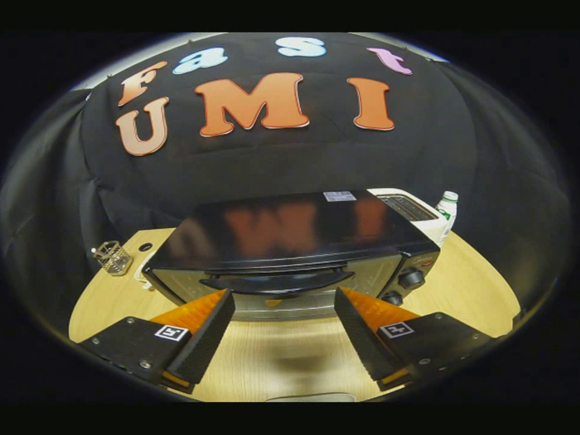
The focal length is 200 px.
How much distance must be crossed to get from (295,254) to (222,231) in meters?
0.122

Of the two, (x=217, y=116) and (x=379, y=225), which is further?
(x=217, y=116)

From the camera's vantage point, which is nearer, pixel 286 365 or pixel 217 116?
pixel 286 365

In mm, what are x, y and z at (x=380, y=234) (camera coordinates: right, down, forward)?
(113, 23, 226)

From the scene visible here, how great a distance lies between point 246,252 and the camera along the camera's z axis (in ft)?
0.708

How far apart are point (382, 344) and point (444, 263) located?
499 millimetres

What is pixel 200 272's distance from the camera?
18.9 centimetres

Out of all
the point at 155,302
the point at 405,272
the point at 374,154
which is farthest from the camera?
the point at 374,154

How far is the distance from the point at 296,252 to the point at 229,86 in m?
0.675

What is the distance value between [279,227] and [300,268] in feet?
0.306

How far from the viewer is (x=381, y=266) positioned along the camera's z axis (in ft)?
0.632

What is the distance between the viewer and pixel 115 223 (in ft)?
2.543

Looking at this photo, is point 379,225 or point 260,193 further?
point 260,193

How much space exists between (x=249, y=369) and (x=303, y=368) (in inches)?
3.31

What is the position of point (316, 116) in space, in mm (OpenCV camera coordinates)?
(94, -393, 588)

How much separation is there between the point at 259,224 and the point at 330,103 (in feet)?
1.865

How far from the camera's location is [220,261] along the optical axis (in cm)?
20.1

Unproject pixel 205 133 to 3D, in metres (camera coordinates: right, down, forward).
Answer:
(-0.303, -0.355, 0.609)

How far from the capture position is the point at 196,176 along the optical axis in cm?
70.1

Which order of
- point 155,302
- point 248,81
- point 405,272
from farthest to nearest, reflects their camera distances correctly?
point 248,81
point 155,302
point 405,272

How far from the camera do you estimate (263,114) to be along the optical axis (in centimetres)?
58.0

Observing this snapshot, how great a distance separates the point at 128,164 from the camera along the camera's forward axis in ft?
2.119

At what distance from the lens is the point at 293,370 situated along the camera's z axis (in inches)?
8.15
